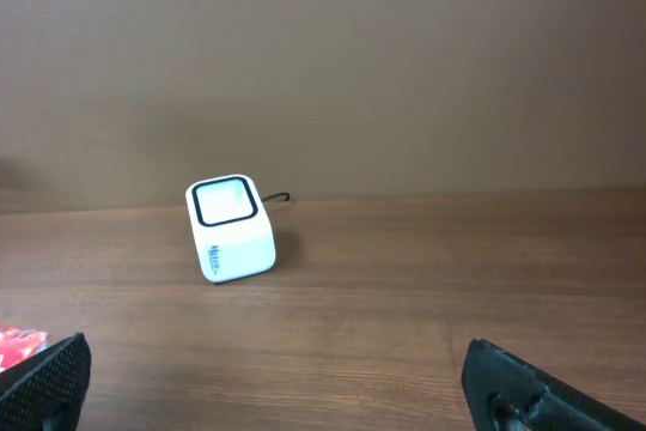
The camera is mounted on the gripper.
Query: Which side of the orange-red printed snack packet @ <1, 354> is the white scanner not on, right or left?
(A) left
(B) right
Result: A
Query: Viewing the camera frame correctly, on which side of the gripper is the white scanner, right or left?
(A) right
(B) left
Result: B
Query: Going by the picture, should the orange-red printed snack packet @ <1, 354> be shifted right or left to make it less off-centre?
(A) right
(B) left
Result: A
